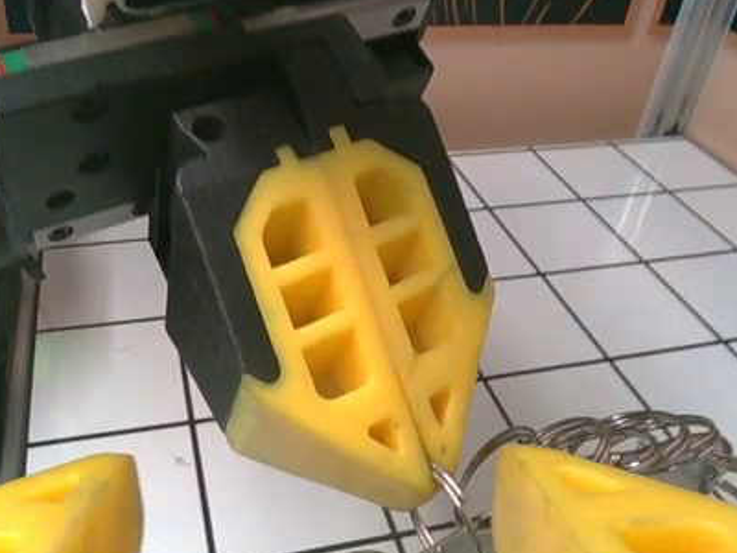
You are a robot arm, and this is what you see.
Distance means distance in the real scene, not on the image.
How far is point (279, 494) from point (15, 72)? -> Straight line: 349 millimeters.
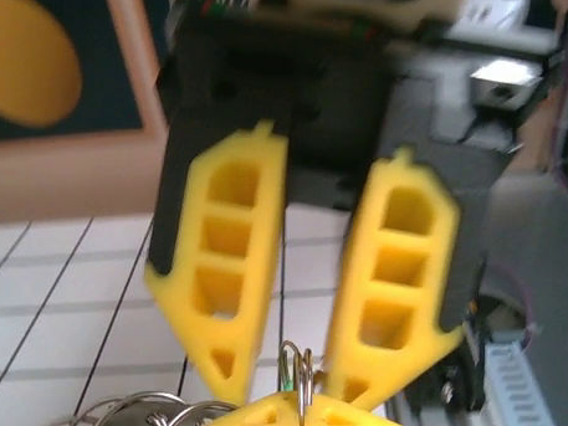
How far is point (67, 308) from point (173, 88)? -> Straight line: 539 millimeters.
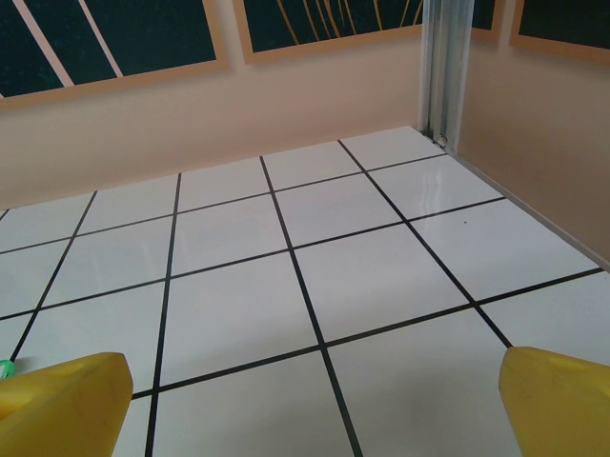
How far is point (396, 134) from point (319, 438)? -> Straight line: 379 millimeters.
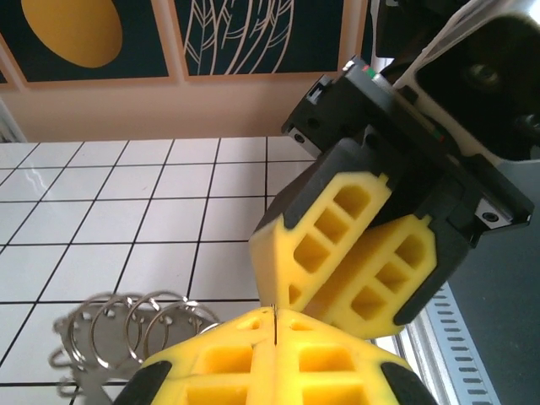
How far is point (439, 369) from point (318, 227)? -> Straight line: 333 millimeters.
